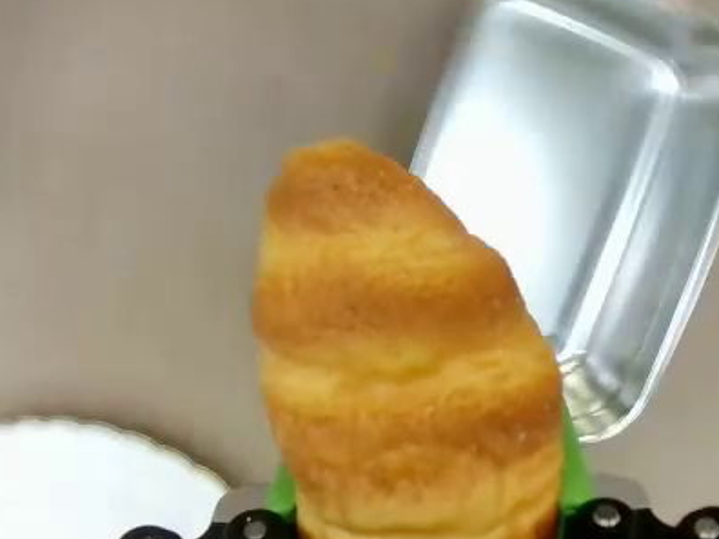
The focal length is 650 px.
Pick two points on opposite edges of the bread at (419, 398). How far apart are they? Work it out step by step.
Actual size ~ 5.0 cm
Opposite edges: (270, 417), (560, 381)
Size in the image = sqrt((560 - 270)**2 + (417 - 381)**2) = 292 px
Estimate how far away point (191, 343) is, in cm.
29.0
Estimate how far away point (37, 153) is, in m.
0.26
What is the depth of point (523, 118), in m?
0.28
